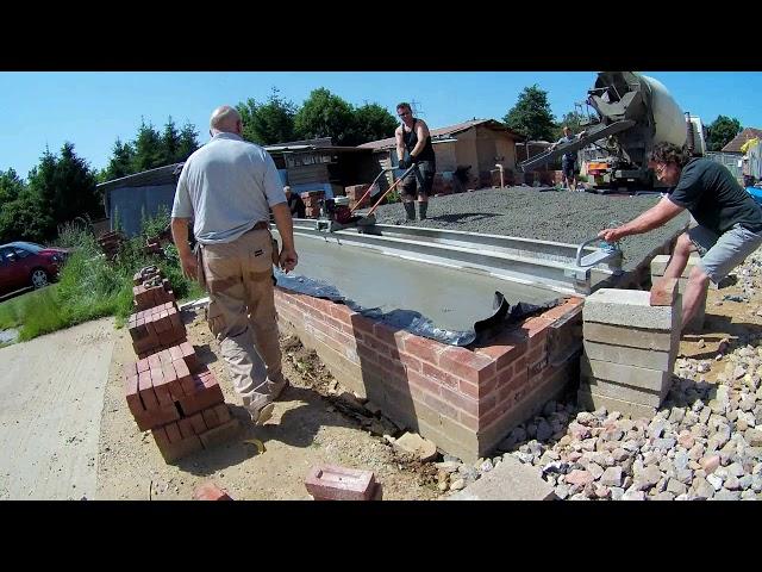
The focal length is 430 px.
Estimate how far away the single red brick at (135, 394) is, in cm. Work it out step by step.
Edge pixels: (130, 376), (138, 416)
Real span ≈ 23.5 cm
Span in the image = √((138 - 130)² + (416 - 376)²) = 41 px
Depth = focal length · real span / span in the image = 430 · 23.5 / 41 = 246.5 cm
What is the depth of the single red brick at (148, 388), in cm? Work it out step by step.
Edge pixels: (143, 372), (152, 410)
Real span ≈ 22.6 cm
Span in the image = √((152 - 143)² + (410 - 372)²) = 39 px
Depth = focal length · real span / span in the image = 430 · 22.6 / 39 = 249.2 cm
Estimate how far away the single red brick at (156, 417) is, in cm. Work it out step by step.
Edge pixels: (136, 423), (177, 409)
Real span ≈ 25.4 cm
Span in the image = √((177 - 136)² + (423 - 409)²) = 43 px
Depth = focal length · real span / span in the image = 430 · 25.4 / 43 = 254.0 cm
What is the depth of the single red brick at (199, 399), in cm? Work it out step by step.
Edge pixels: (178, 402), (220, 385)
Real span ≈ 27.1 cm
Span in the image = √((220 - 178)² + (402 - 385)²) = 45 px
Depth = focal length · real span / span in the image = 430 · 27.1 / 45 = 259.0 cm
